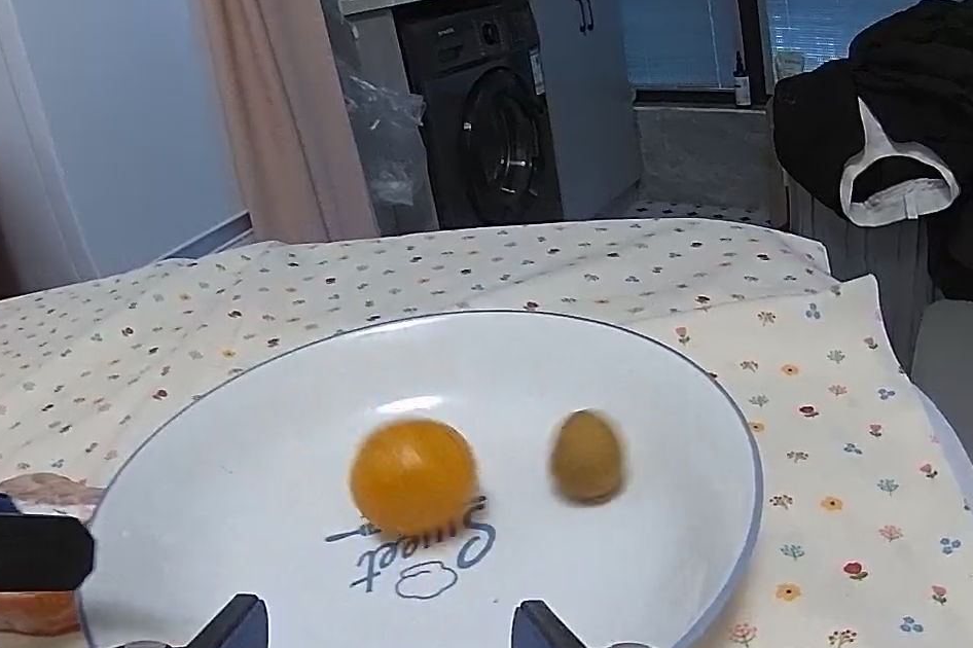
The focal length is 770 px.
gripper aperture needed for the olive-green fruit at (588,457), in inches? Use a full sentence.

A gripper closing on the olive-green fruit at (588,457) needs an opening of about 0.9 in.

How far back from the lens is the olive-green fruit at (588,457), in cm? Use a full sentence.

The range from the camera to the olive-green fruit at (588,457) is 23.4 cm.

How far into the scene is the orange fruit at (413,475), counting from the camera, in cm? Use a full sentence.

The z-distance from the camera to the orange fruit at (413,475) is 23.2 cm.

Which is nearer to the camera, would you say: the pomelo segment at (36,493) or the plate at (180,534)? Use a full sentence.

Of the pomelo segment at (36,493) and the plate at (180,534), the lower depth value goes to the plate.

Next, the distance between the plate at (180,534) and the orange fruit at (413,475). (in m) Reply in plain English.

Straight-line distance, the plate at (180,534) to the orange fruit at (413,475): 0.085 m.

